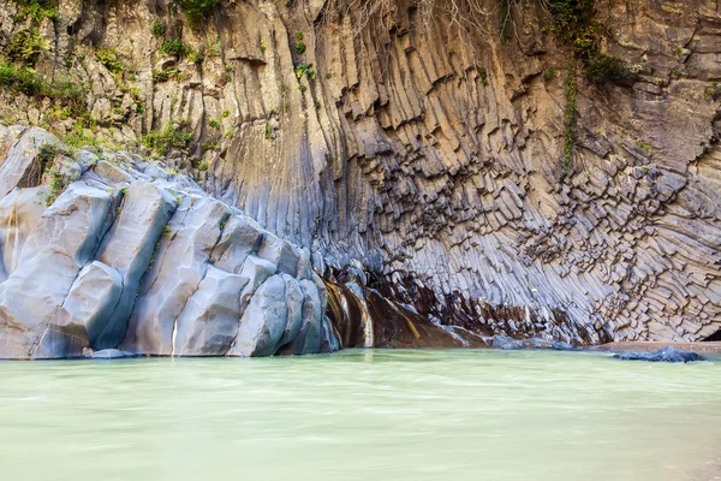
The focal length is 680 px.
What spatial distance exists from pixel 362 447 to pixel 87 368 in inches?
169

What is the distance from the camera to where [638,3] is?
17.5 m

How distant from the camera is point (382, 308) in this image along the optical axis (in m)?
12.6

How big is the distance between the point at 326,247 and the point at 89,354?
6.63m

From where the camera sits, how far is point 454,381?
5.69 m

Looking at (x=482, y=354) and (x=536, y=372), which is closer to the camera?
(x=536, y=372)

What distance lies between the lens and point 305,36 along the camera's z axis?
49.9 feet

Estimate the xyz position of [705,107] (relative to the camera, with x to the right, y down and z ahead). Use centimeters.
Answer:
(859, -330, 1694)

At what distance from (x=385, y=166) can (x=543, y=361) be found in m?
7.52

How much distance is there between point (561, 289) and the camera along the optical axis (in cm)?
1619

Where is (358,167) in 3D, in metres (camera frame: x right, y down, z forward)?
(-0.04, -1.62, 15.18)

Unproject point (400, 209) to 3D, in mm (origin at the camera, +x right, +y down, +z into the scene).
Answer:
(930, -708, 15742)

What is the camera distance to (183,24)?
572 inches

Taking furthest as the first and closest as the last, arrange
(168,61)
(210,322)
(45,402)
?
1. (168,61)
2. (210,322)
3. (45,402)

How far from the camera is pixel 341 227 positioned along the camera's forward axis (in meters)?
14.6

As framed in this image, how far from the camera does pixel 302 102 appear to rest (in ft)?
47.7

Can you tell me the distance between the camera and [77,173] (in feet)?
29.1

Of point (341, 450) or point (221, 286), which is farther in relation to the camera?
point (221, 286)

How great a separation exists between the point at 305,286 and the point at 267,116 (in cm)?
585

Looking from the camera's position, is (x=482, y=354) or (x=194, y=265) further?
(x=482, y=354)

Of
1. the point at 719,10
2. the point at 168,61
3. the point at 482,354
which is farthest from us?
the point at 719,10

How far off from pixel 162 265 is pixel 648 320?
39.1 feet

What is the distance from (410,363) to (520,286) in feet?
28.0
